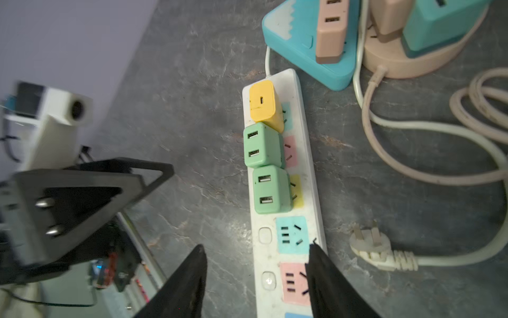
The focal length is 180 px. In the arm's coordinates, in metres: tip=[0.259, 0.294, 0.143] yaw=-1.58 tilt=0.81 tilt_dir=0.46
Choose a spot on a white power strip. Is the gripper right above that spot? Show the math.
White power strip: pixel (281, 240)
Spot straight below the gripper: (297, 231)
Gap right in the image ~ -0.019 m
Gap up in the image ~ -0.009 m
Image right, in the arm's axes = (cos(yaw), sin(yaw)) = (cos(-1.58), sin(-1.58)) = (-0.009, -1.000)
Image up, in the arm's axes = (-sin(yaw), cos(yaw)) = (1.000, -0.009)
Move = gap right * image right + gap up * image up = -0.019 * (-0.009, -1.000) + (-0.009) * (1.000, -0.009) = (-0.009, 0.019) m
Goal = tip + move = (0.259, 0.294) + (-0.009, 0.019) = (0.250, 0.313) m
Length of the move = sqrt((-0.009)**2 + 0.019**2) = 0.021 m
Lined up (within 0.02 m)? 0.021 >= 0.02, so no
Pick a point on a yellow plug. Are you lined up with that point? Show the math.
Yellow plug: pixel (265, 104)
Spot straight below the gripper: (297, 231)
Gap right in the image ~ -0.017 m
Gap up in the image ~ 0.118 m
Image right, in the arm's axes = (cos(yaw), sin(yaw)) = (cos(-1.58), sin(-1.58)) = (-0.009, -1.000)
Image up, in the arm's axes = (-sin(yaw), cos(yaw)) = (1.000, -0.009)
Move = gap right * image right + gap up * image up = -0.017 * (-0.009, -1.000) + 0.118 * (1.000, -0.009) = (0.118, 0.016) m
Goal = tip + move = (0.259, 0.294) + (0.118, 0.016) = (0.377, 0.310) m
Length of the move = sqrt(0.118**2 + 0.016**2) = 0.119 m
Lined up (within 0.02 m)? 0.119 >= 0.02, so no
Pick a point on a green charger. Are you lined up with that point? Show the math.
Green charger: pixel (263, 150)
Spot straight below the gripper: (297, 231)
Gap right in the image ~ -0.018 m
Gap up in the image ~ 0.072 m
Image right, in the arm's axes = (cos(yaw), sin(yaw)) = (cos(-1.58), sin(-1.58)) = (-0.009, -1.000)
Image up, in the arm's axes = (-sin(yaw), cos(yaw)) = (1.000, -0.009)
Move = gap right * image right + gap up * image up = -0.018 * (-0.009, -1.000) + 0.072 * (1.000, -0.009) = (0.072, 0.017) m
Goal = tip + move = (0.259, 0.294) + (0.072, 0.017) = (0.331, 0.311) m
Length of the move = sqrt(0.072**2 + 0.017**2) = 0.074 m
Lined up (within 0.02 m)? 0.074 >= 0.02, so no
